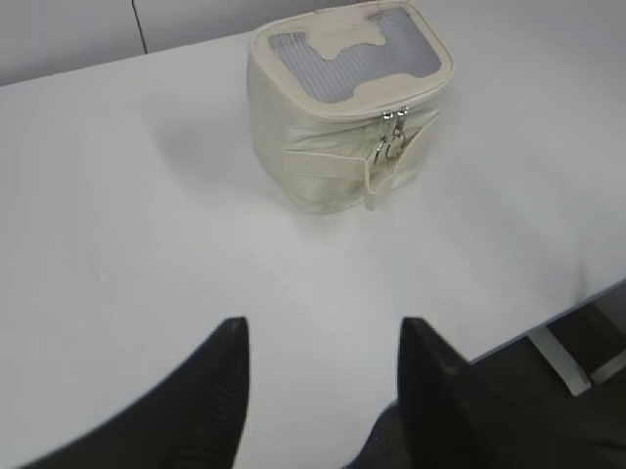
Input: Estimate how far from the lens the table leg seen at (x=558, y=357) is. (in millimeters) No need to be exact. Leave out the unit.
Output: 414
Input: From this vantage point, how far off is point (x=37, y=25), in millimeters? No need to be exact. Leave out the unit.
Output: 559
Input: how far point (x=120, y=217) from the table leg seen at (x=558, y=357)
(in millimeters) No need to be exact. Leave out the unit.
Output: 404
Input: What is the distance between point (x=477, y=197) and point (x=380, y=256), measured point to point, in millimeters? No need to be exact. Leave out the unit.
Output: 131
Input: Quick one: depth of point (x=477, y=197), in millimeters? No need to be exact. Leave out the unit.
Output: 484
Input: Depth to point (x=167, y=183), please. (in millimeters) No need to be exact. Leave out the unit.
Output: 475
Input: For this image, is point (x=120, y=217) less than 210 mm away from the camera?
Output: no
